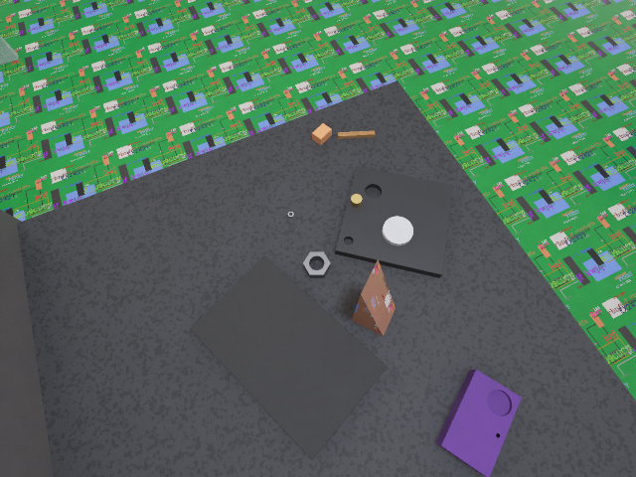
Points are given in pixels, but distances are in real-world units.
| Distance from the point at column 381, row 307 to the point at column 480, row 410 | 7 inches |
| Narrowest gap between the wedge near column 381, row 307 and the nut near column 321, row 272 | 3 inches |
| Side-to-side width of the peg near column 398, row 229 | 2 inches |
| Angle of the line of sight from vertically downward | 23° |
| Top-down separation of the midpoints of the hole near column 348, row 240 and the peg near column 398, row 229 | 3 inches |
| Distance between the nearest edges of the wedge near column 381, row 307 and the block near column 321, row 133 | 12 inches |
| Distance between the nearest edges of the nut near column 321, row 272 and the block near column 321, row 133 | 9 inches |
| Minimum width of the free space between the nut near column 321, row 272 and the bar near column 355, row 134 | 10 inches |
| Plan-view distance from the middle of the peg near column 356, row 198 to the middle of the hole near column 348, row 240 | 3 inches |
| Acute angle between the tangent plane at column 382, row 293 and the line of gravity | 19° |
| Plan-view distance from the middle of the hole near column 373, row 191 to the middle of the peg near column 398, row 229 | 3 inches |
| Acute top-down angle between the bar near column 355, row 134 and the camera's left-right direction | 3° |
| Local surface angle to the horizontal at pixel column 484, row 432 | 0° |
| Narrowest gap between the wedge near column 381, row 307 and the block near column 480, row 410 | 5 inches |
